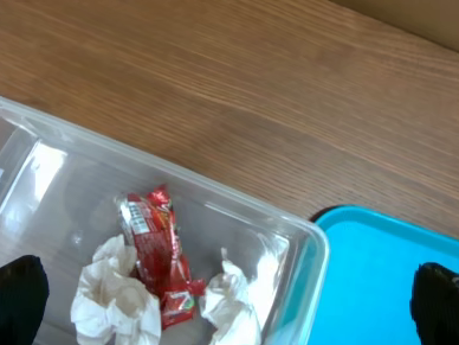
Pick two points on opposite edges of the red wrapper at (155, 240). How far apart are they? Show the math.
True span ≈ 12.2 cm
Edge pixels: (137, 194), (188, 319)
Apparent span = sqrt((188 - 137)^2 + (319 - 194)^2) = 135 px
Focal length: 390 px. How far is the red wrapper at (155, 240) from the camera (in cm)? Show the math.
Depth = focal length * true span / apparent span = 390 * 12.2 / 135 = 35.2 cm
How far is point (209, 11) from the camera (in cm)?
46.1
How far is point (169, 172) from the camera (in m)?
0.315
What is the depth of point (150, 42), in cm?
45.1
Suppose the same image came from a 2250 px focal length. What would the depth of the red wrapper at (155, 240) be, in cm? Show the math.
Depth = focal length * true span / apparent span = 2250 * 12.2 / 135 = 203.3 cm
